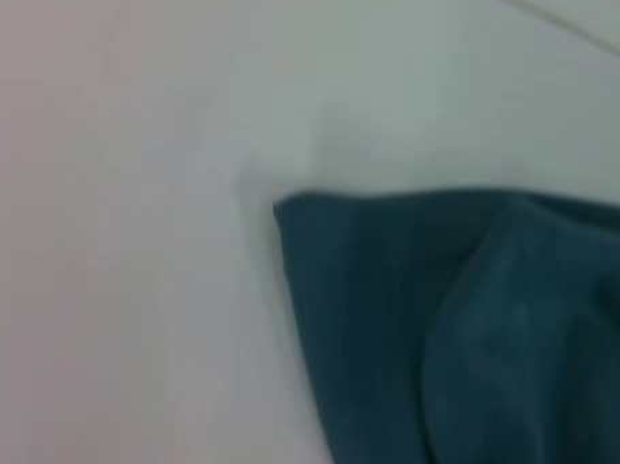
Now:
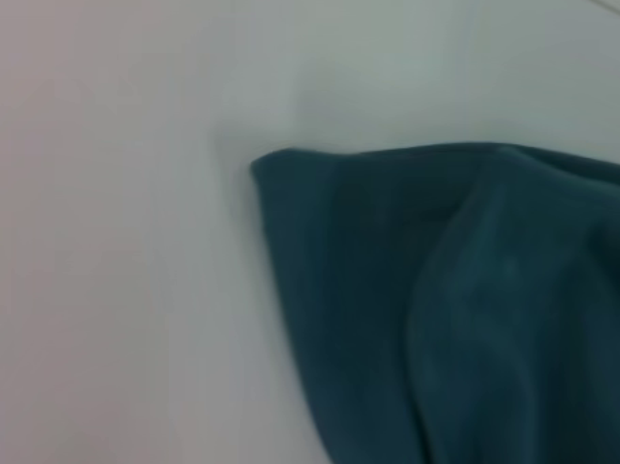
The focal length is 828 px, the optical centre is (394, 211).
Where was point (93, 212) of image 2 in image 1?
[123, 282]
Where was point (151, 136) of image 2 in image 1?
[176, 205]
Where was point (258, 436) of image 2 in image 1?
out of view
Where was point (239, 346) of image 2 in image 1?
[263, 405]
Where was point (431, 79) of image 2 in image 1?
[438, 136]
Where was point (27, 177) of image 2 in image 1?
[62, 250]
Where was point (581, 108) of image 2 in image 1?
[582, 157]
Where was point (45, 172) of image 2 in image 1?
[78, 244]
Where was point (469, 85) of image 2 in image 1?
[475, 140]
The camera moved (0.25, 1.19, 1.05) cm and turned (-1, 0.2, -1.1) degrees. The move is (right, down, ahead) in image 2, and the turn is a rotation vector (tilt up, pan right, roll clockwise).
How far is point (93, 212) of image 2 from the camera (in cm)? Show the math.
Match in image 1: (123, 282)
Lens distortion: small
Corrected for the turn = (123, 282) rotated by (1, -0.2, 1.1) degrees = (119, 262)
Parallax in y = 262 - 212 = 50 px
Pixels from centre = 262 - 211 = 51 px
Depth = (focal length × move down - pixels from centre × move ahead) / parallax = (828 × 1.19 - 51 × 1.05) / 50 = (985.32 - 53.55) / 50 = 931.77 / 50 = 18.6 cm
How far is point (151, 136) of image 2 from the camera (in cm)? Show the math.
Match in image 1: (176, 205)
Lens distortion: small
Corrected for the turn = (176, 205) rotated by (1, -0.2, 1.1) degrees = (173, 186)
Parallax in y = 186 - 136 = 50 px
Pixels from centre = 186 - 211 = -25 px
Depth = (focal length × move down - pixels from centre × move ahead) / parallax = (828 × 1.19 - (-25) × 1.05) / 50 = (985.32 - (-26.25)) / 50 = 1011.57 / 50 = 20.2 cm
